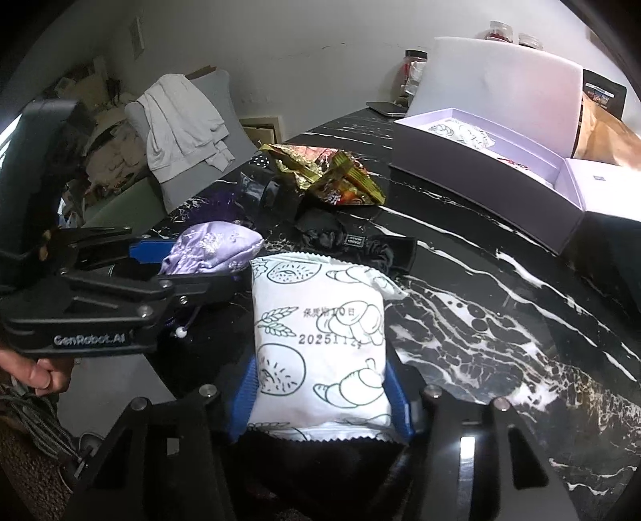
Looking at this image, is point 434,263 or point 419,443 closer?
point 419,443

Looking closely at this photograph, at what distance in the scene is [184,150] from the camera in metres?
0.707

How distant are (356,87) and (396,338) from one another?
78.8 cm

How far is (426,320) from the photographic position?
14.1 cm

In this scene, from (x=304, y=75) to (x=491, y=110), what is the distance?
2.177ft

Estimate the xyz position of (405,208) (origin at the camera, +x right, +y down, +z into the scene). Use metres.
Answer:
(0.081, -0.064, 0.214)

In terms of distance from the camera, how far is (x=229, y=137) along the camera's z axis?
0.820m

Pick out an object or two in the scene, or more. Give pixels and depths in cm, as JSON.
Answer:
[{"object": "grey chair", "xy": [231, 123], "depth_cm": 80.9}, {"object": "white snack packet", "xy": [321, 341], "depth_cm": 9.1}]

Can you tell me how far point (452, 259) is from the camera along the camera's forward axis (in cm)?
17.0

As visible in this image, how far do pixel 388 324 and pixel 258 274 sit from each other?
81mm

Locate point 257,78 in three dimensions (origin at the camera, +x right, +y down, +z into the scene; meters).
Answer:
(-0.256, -0.823, 0.751)

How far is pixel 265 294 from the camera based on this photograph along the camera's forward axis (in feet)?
0.356

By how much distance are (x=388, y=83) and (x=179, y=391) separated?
2.676 feet

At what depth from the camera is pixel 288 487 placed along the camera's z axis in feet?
0.278

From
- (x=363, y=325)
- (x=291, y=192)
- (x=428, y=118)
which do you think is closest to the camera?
(x=363, y=325)

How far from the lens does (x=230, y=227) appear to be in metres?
0.151

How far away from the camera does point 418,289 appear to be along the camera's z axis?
6.14 inches

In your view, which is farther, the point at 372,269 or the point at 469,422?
the point at 372,269
